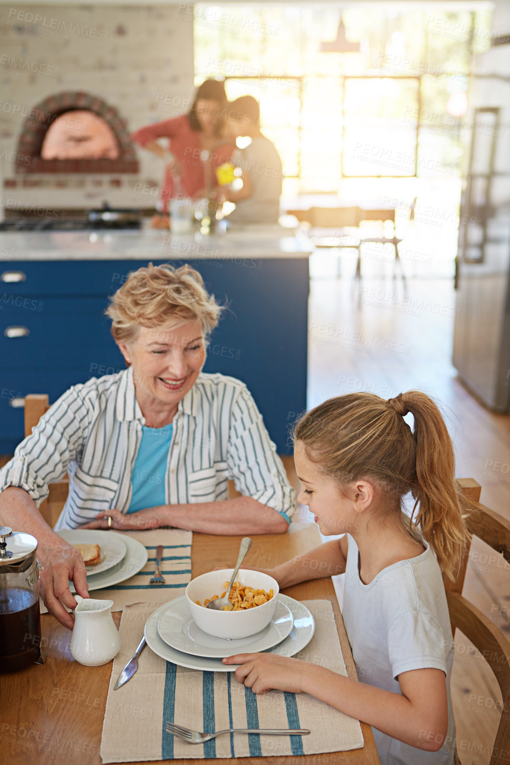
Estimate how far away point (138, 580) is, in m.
1.147
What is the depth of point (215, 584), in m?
0.932
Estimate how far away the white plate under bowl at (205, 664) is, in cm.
94.2
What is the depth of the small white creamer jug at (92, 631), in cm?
90.1
